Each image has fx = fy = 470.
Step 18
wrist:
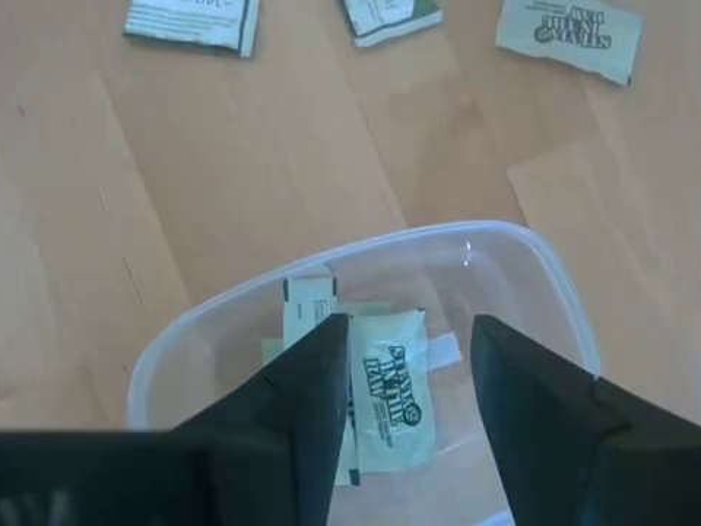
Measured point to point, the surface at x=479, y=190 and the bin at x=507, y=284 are 41 mm apart.
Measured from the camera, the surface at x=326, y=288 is 155 mm away.
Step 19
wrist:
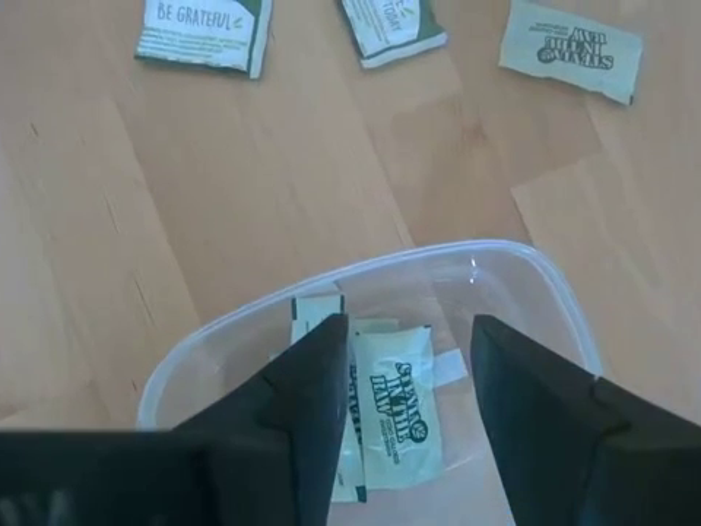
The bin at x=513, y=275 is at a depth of 199 mm.
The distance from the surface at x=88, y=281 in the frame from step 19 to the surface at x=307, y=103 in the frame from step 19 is 117 mm.
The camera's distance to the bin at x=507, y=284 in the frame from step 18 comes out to 197 mm.
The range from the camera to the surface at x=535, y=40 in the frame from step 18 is 202 mm.
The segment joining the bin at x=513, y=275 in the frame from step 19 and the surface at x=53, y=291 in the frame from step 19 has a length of 190 mm.
